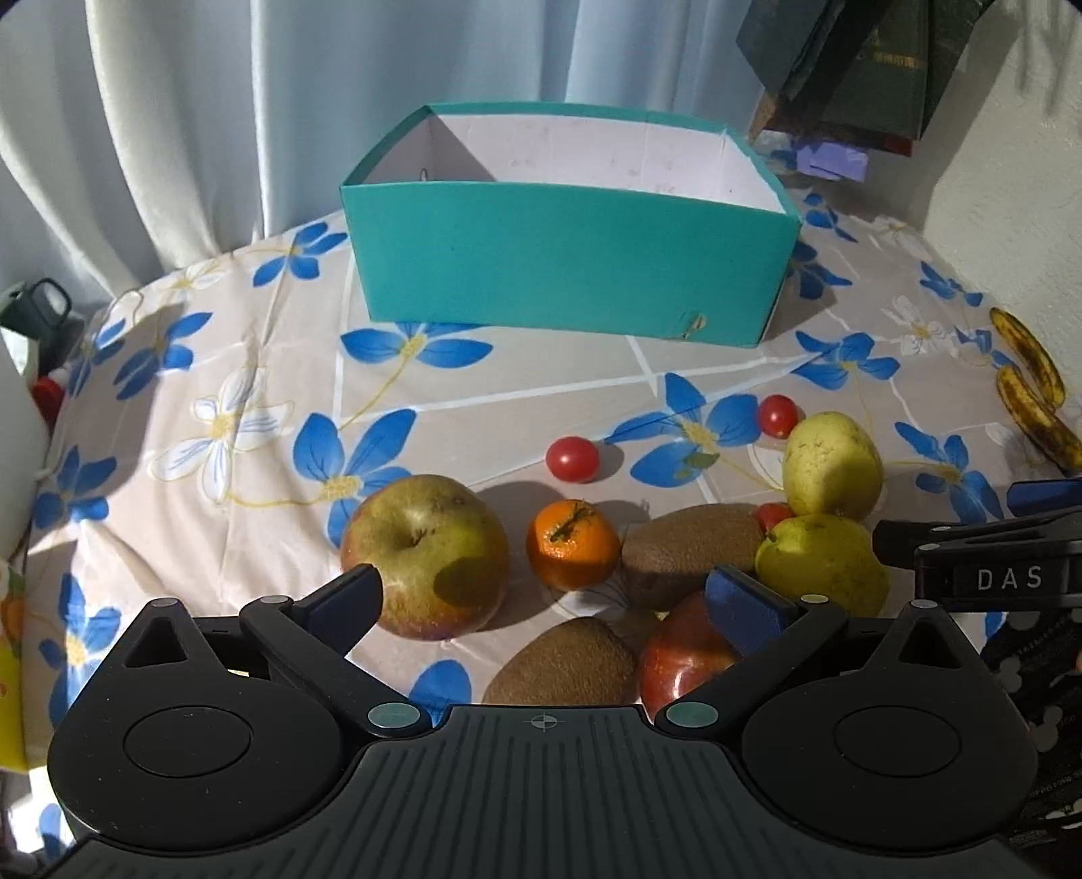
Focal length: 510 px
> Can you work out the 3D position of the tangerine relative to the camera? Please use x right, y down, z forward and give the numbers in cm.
(1.3, 4.1, 21.1)
